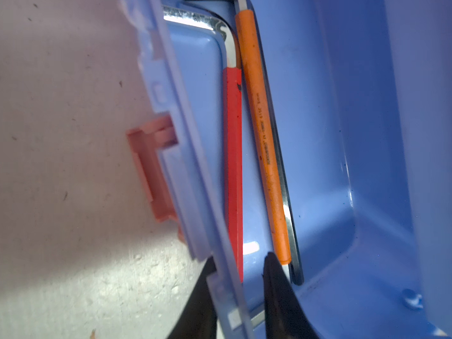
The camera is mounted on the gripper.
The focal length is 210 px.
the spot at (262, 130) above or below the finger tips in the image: above
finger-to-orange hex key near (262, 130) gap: 0.074 metres
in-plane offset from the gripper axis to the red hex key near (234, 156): 0.001 metres left and 0.023 metres up
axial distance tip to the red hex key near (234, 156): 0.053 metres
